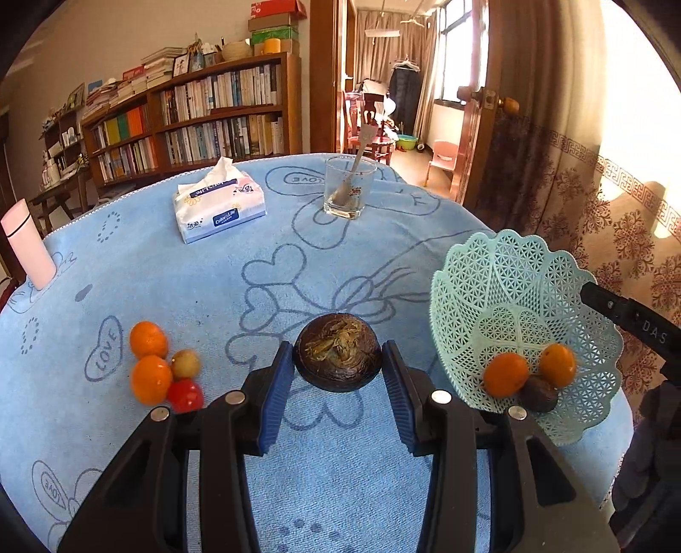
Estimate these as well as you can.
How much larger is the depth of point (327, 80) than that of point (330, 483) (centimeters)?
89.1 cm more distance.
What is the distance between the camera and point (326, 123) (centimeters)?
I'd say 117.9 cm.
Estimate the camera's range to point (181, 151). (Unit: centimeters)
It's about 115.4 cm away.
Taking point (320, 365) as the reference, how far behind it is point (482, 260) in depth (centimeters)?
By about 13.4 cm.
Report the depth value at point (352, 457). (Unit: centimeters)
14.9 cm, roughly.
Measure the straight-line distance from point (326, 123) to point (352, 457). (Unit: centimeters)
Roughly 138.8 cm in a straight line.
